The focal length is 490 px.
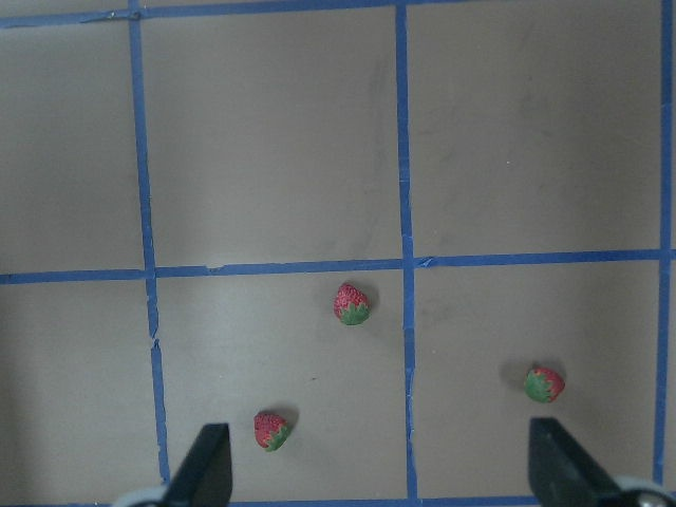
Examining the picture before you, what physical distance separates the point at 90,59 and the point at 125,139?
7.8cm

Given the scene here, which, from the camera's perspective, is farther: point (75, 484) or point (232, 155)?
point (75, 484)

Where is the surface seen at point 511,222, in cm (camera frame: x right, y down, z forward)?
(15.7, -3.0, 44.8)

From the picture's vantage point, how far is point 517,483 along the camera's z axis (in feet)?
1.550

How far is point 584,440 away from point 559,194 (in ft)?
0.774

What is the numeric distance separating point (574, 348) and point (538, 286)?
0.223 ft

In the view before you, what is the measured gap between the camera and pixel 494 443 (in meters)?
0.469

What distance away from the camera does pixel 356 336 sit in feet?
1.520

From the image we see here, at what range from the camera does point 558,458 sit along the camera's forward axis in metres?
0.125

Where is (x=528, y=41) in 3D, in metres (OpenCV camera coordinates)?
(0.167, -0.188, 0.431)

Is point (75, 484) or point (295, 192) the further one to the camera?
point (75, 484)

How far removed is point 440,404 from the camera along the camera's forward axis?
1.532 ft

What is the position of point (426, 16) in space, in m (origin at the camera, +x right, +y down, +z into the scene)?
(0.077, -0.211, 0.432)

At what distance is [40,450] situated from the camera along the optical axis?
1.579ft

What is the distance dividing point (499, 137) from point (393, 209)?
0.114 meters

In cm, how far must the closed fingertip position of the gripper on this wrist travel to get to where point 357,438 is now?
33.4

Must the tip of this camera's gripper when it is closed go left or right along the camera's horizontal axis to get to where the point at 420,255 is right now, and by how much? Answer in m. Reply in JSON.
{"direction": "right", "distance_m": 0.063}

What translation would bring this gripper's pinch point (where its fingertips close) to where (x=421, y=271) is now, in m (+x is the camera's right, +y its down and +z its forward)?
(0.064, -0.042, 0.295)

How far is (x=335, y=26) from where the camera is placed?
1.428ft

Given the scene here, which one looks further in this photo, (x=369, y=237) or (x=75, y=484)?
(x=75, y=484)

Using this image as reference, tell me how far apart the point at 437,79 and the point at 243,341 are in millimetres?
300

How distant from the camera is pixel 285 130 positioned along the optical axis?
17.53 inches

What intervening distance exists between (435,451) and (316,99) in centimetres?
34.9

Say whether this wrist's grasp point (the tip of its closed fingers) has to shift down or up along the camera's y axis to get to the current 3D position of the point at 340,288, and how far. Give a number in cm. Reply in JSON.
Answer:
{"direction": "up", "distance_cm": 2.7}

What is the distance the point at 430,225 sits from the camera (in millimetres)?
450
